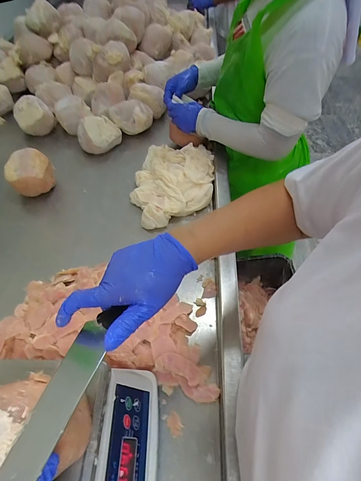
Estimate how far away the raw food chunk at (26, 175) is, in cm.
79.5
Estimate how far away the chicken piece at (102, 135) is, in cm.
91.8
